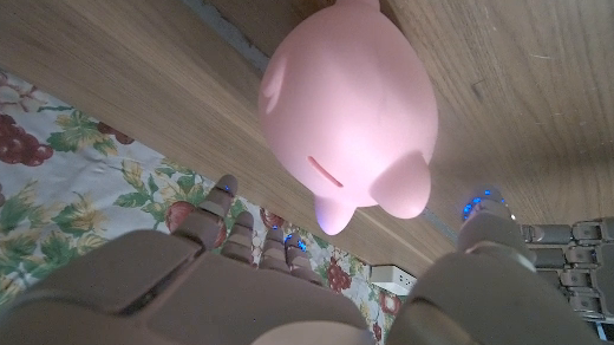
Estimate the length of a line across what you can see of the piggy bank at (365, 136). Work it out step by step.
Real size: about 12.7 cm
Endpoints: (296, 28), (415, 215)
Size in pixels = sqrt((415 - 296)^2 + (215 - 28)^2) = 222 px
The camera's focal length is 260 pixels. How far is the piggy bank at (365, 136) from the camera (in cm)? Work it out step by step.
Depth = focal length * real size / size in pixels = 260 * 12.7 / 222 = 14.9 cm
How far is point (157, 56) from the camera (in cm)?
25.8
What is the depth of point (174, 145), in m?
0.387
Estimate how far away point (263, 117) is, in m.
0.174
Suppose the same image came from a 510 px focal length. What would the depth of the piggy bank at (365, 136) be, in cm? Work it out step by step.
Depth = focal length * real size / size in pixels = 510 * 12.7 / 222 = 29.2 cm
